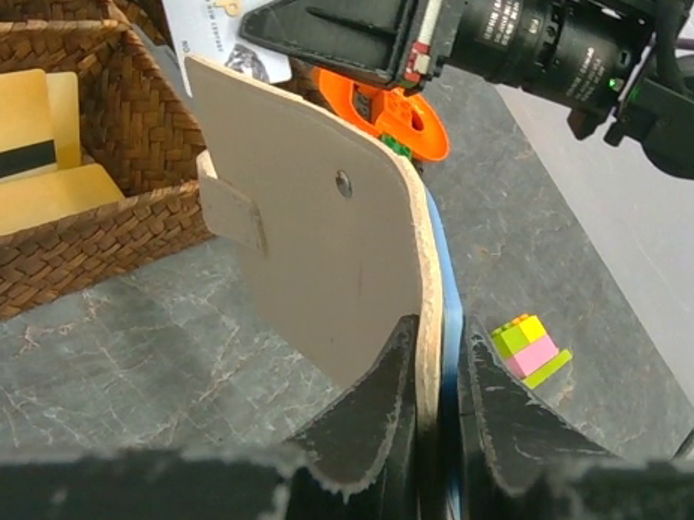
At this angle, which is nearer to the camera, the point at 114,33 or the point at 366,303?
the point at 366,303

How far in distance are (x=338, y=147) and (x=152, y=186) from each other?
0.231m

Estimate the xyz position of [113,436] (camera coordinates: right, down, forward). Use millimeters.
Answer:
(-103, 80, 312)

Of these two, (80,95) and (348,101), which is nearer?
(80,95)

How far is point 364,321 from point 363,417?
0.092m

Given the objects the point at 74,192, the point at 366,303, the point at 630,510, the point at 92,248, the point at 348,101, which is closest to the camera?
the point at 630,510

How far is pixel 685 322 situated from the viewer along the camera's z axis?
742 mm

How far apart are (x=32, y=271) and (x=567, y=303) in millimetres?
515

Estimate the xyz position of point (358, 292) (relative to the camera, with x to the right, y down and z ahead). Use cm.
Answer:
(0.4, 0.9, 17.8)

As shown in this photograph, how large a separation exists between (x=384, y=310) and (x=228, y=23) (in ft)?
0.757

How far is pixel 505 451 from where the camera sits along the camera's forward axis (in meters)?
0.074

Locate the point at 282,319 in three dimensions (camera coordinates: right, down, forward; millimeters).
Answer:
(-21, 20, 229)

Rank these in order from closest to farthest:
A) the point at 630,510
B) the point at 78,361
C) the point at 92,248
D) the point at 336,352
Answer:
the point at 630,510, the point at 336,352, the point at 92,248, the point at 78,361

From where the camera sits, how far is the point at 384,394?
0.318 feet

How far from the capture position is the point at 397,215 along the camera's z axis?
14.4 centimetres

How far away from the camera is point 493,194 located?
679 millimetres

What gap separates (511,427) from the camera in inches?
3.21

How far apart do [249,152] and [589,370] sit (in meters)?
0.513

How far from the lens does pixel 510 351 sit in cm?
48.5

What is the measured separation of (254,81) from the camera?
17.7cm

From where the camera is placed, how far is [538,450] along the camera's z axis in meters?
0.073
